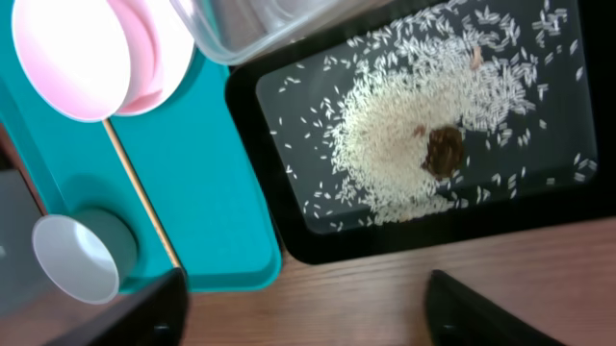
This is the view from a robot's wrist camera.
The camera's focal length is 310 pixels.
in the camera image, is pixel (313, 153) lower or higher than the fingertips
higher
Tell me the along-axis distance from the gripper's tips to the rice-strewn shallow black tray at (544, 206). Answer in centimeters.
14.3
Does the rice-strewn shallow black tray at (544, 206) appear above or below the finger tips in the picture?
above
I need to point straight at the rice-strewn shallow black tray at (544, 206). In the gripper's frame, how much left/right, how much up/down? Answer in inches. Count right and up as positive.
7.5, -2.2
